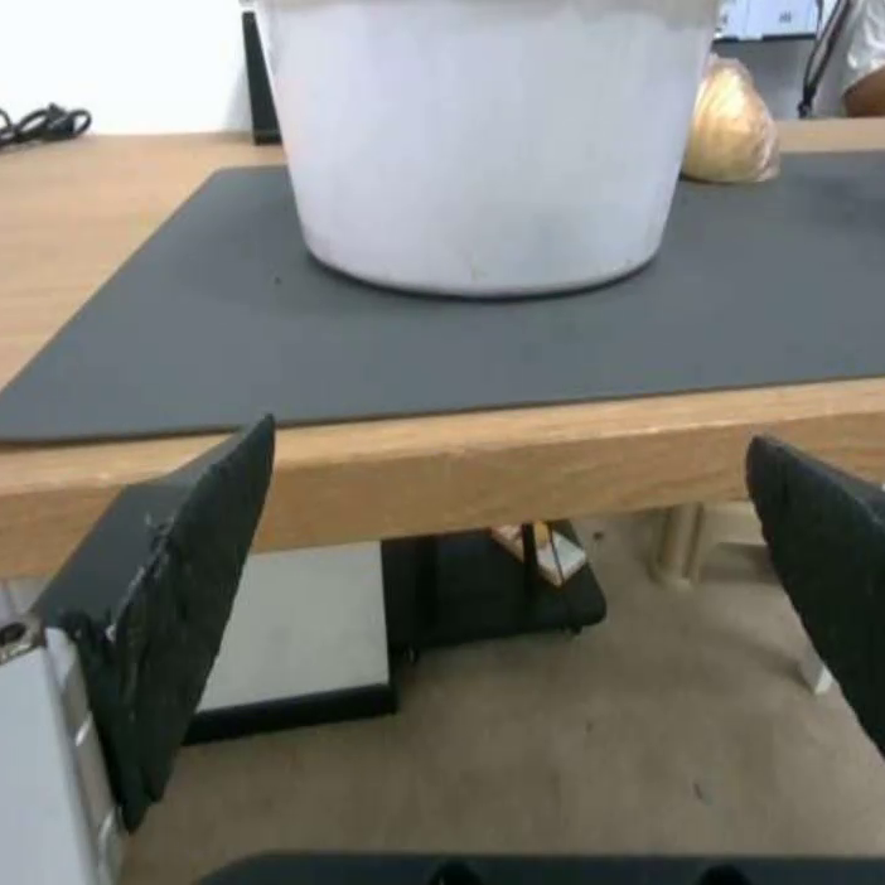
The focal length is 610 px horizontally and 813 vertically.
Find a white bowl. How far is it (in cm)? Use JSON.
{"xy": [484, 146], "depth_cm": 24.3}
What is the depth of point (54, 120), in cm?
67.9
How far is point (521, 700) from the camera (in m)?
1.14
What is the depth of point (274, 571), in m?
1.01
